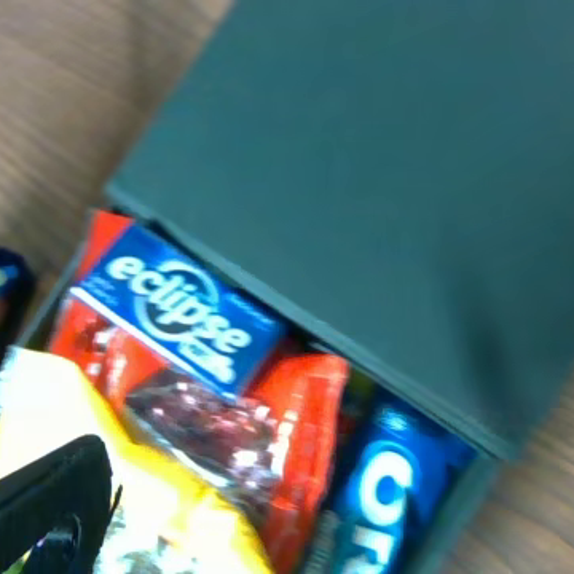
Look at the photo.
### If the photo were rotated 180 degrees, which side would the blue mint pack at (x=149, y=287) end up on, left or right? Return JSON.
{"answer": "right"}

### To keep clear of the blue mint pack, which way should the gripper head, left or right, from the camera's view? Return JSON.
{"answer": "right"}

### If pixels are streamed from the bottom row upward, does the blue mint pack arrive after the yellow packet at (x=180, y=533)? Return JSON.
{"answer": "yes"}

